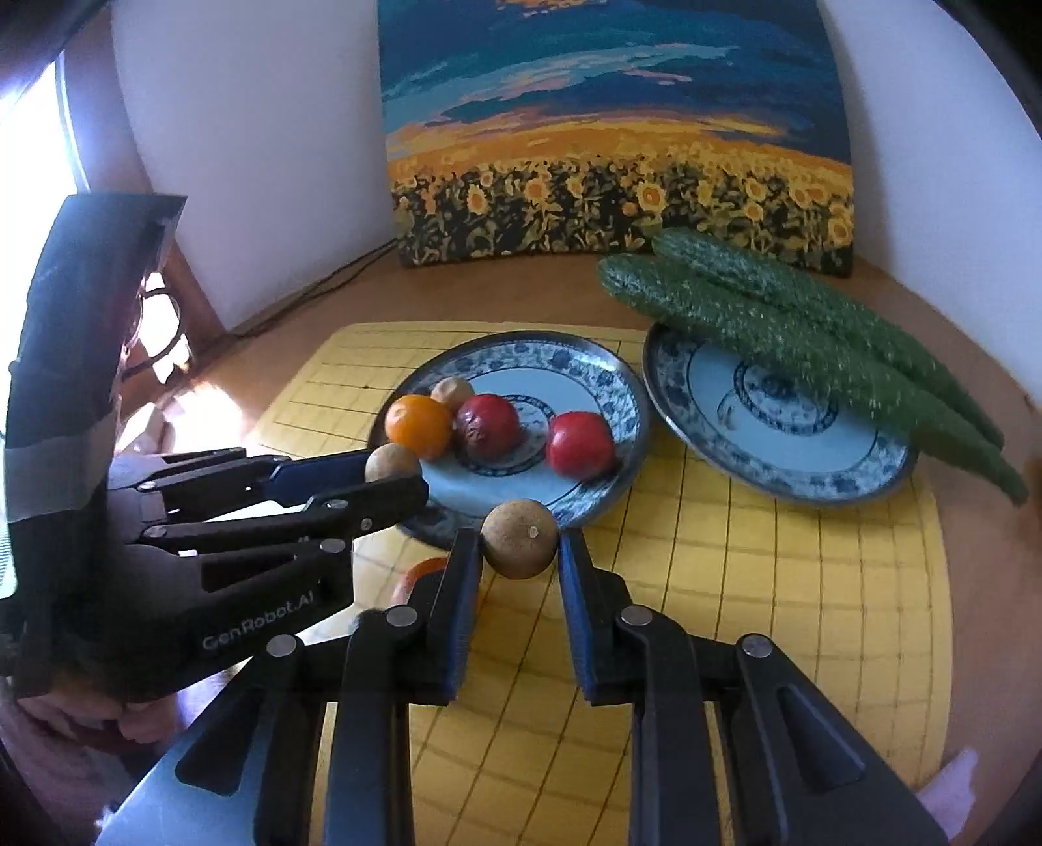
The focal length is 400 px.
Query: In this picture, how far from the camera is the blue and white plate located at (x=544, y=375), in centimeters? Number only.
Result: 23.0
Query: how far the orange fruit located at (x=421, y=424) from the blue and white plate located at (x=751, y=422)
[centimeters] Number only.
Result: 16.4
